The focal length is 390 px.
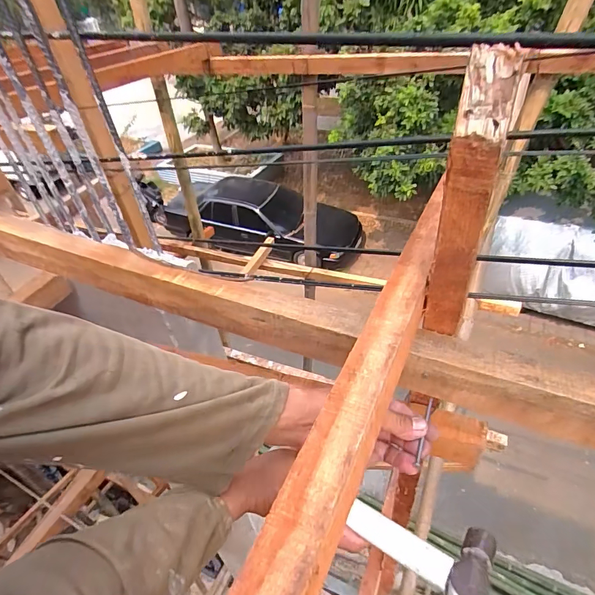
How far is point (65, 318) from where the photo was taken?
0.285 meters

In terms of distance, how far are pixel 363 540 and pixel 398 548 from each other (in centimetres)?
3.3

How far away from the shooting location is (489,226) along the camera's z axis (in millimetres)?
1776

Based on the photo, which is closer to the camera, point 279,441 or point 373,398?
point 373,398

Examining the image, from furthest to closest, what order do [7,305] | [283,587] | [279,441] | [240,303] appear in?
1. [240,303]
2. [279,441]
3. [7,305]
4. [283,587]

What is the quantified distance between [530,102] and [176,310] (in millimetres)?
1463

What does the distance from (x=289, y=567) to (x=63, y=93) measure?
64.7cm

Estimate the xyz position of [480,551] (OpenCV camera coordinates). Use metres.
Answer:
(0.155, 0.215, 0.334)

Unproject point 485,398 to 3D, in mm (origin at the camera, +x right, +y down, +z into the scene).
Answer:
(187, 101, 393)

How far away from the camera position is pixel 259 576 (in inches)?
8.23

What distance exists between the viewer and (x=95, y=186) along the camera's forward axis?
0.778 meters

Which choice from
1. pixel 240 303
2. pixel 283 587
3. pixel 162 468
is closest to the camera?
pixel 283 587

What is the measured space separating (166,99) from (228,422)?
242.5 cm

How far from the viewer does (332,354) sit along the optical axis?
1.452 feet

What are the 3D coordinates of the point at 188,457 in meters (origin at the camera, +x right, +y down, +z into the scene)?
(-0.089, 0.131, 0.324)

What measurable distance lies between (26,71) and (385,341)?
0.723 metres

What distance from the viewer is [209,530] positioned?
330 millimetres

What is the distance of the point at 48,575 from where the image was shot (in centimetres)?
27.9

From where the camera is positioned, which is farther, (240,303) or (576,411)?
(240,303)

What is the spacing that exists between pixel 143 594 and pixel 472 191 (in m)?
0.385

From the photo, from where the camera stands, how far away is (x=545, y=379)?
0.366m

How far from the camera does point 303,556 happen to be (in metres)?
0.213
